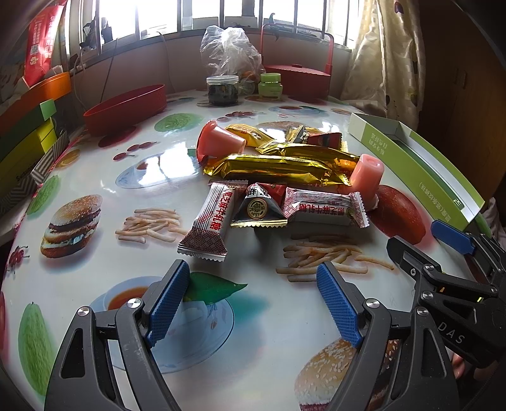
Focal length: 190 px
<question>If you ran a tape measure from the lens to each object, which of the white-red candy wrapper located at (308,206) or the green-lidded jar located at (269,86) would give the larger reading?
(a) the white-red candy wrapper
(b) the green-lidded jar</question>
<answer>b</answer>
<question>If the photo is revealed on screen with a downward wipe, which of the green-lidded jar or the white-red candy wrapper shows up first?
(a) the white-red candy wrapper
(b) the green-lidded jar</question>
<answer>b</answer>
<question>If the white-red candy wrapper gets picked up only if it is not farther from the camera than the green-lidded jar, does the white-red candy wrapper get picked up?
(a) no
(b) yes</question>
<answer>b</answer>
